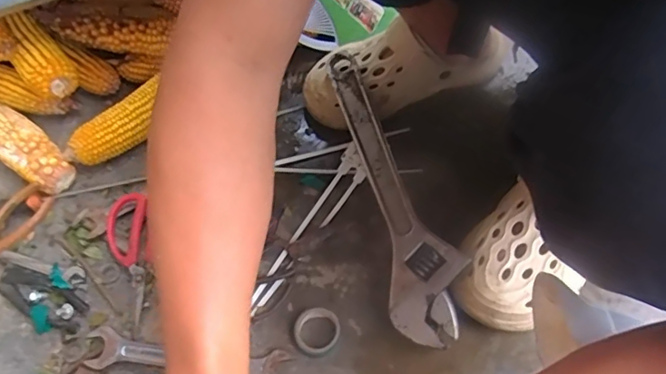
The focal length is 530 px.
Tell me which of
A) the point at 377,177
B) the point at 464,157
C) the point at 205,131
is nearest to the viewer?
the point at 205,131

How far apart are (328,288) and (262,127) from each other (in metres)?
0.266

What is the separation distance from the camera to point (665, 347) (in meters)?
0.263

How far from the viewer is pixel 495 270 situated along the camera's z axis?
0.533m

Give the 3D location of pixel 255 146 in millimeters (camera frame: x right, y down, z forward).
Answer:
(-52, -27, 352)

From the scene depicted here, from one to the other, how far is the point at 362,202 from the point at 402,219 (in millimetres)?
69

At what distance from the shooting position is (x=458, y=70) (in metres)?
0.688

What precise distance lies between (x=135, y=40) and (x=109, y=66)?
64 millimetres

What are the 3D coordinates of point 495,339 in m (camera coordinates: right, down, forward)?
(0.170, 0.159, 0.549)

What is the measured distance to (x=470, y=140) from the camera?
0.660m

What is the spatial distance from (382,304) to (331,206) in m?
0.128

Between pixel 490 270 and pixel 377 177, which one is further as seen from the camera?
pixel 377 177

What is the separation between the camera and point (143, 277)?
1.866 feet

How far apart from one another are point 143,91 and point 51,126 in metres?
0.137

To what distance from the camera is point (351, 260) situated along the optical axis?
58.9 cm

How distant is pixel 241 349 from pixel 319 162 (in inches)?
12.97

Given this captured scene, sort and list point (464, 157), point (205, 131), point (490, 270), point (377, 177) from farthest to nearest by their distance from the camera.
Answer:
1. point (464, 157)
2. point (377, 177)
3. point (490, 270)
4. point (205, 131)

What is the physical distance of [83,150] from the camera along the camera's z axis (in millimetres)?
612

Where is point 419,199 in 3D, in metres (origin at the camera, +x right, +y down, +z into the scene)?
(0.103, 0.015, 0.628)

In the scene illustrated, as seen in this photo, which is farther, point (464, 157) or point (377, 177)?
point (464, 157)

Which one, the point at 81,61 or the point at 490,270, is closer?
the point at 490,270

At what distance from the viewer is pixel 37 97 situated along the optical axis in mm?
646

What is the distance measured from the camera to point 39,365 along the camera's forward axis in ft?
1.748
